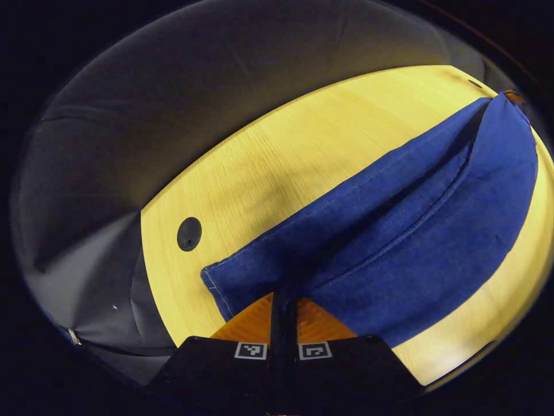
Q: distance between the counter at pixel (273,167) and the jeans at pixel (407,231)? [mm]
170 mm.
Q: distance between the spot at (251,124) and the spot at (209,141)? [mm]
73 mm.
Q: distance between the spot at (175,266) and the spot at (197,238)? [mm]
68 mm.
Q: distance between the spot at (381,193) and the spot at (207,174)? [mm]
235 mm.
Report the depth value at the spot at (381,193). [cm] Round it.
16 cm.
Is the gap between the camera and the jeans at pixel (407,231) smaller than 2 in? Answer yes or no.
No.
